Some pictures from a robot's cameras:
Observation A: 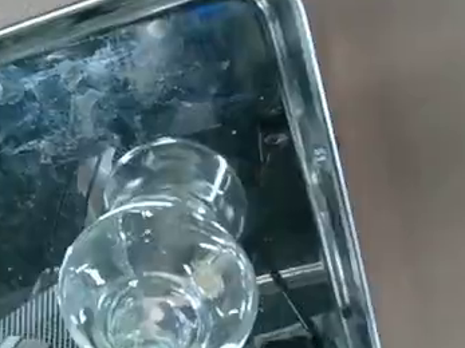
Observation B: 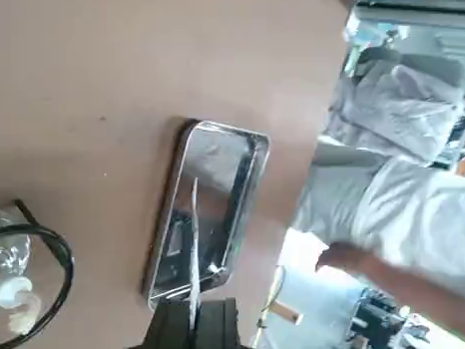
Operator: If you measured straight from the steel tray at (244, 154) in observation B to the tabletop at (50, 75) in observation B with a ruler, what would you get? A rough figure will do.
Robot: 34 cm
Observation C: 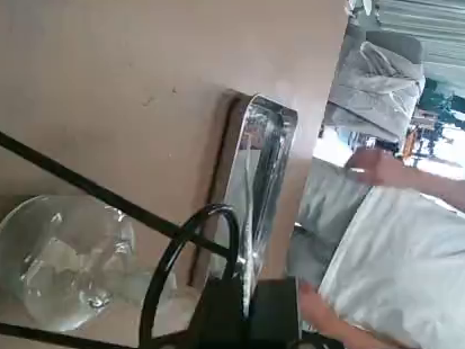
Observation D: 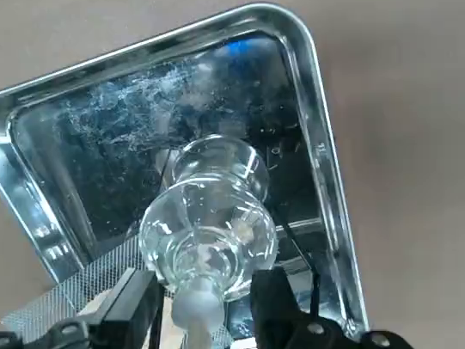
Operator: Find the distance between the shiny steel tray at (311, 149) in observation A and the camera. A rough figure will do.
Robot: 22 cm
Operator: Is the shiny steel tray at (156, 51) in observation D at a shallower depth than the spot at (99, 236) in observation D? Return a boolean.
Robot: true
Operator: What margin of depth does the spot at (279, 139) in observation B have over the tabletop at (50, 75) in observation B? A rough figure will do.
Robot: 37 cm
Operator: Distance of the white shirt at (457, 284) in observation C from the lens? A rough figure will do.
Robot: 87 cm
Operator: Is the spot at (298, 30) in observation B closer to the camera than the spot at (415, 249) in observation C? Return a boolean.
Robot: true
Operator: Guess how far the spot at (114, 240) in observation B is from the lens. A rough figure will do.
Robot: 44 cm
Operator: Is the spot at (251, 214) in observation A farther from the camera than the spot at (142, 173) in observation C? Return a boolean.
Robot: false
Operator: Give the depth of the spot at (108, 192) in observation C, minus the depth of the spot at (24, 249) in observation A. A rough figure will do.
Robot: -4 cm
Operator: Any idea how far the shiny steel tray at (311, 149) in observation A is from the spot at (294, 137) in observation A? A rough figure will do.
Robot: 1 cm
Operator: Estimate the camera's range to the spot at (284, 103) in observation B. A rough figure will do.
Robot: 66 cm
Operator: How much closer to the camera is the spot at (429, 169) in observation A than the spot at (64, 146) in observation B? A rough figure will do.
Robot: 12 cm
